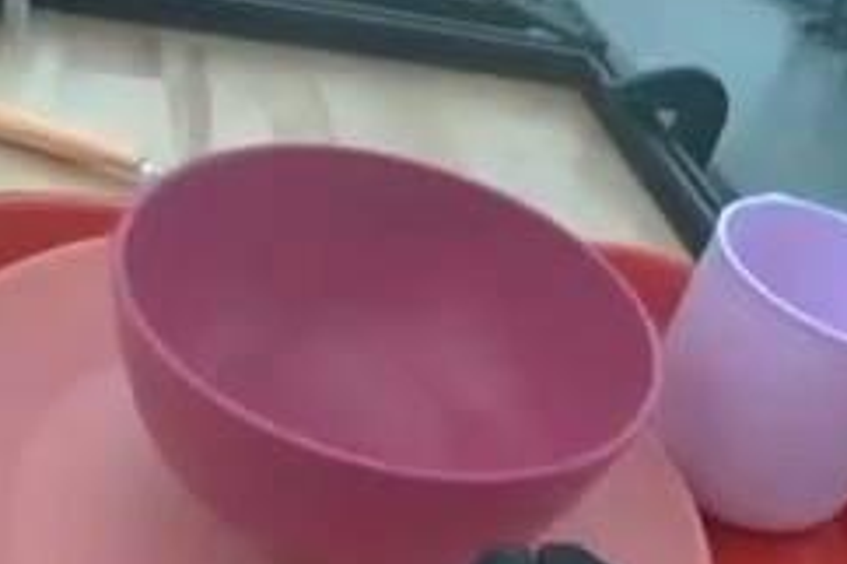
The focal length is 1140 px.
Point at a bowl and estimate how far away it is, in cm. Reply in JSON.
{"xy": [376, 359], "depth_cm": 38.2}
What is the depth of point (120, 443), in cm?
34.6
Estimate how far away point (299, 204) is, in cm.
37.5
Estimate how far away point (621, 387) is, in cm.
32.8
